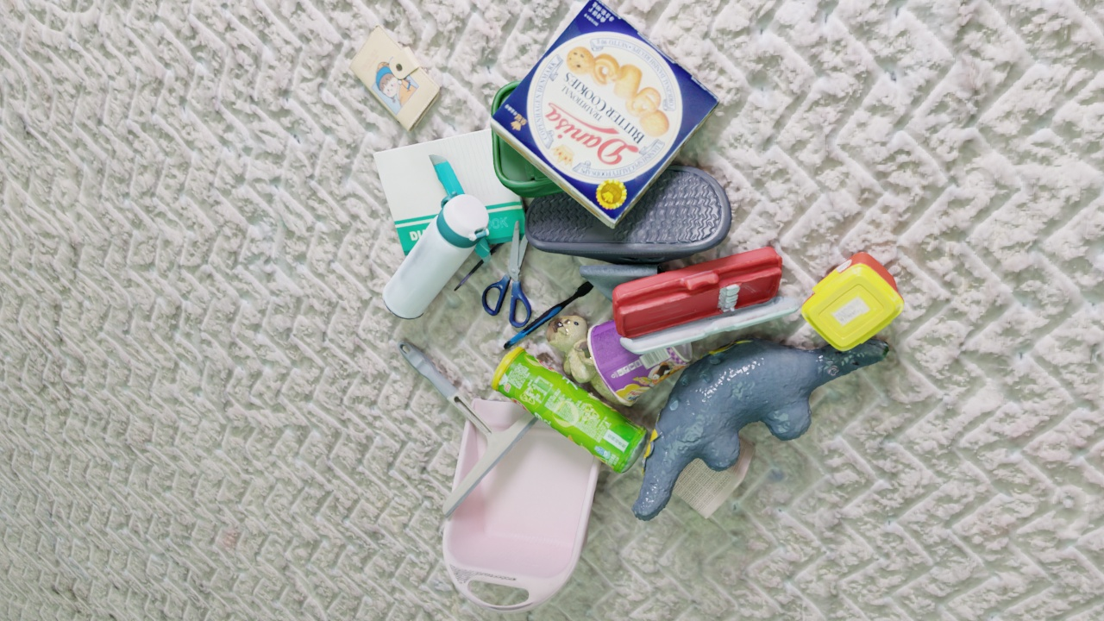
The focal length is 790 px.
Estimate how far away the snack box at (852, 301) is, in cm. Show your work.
Edges: (818, 333), (890, 273)
True size parallel to the image plane: about 10.3 cm
Size in the image = sqrt((890 - 818)^2 + (333 - 273)^2) = 94 px
Distance = focal length * true size / size in the image = 790 * 10.3 / 94 = 86.6 cm
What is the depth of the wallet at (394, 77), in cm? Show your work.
Edges: (364, 43), (426, 110)
True size parallel to the image plane: about 11.7 cm
Size in the image = sqrt((426 - 364)^2 + (110 - 43)^2) = 91 px
Distance = focal length * true size / size in the image = 790 * 11.7 / 91 = 101.6 cm
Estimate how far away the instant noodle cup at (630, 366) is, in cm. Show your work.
Edges: (589, 352), (691, 352)
True size parallel to the image plane: about 12.9 cm
Size in the image = 691 - 589 = 102 px
Distance = focal length * true size / size in the image = 790 * 12.9 / 102 = 99.9 cm
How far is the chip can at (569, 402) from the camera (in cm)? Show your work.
Edges: (499, 364), (639, 455)
True size parallel to the image plane: about 22.7 cm
Size in the image = sqrt((639 - 499)^2 + (455 - 364)^2) = 167 px
Distance = focal length * true size / size in the image = 790 * 22.7 / 167 = 107.4 cm
